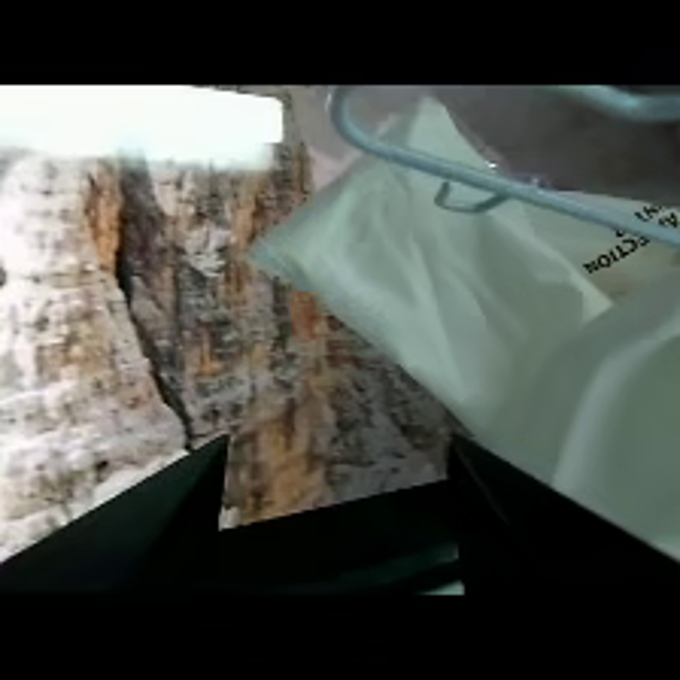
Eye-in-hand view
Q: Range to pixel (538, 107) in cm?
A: 65.5 centimetres
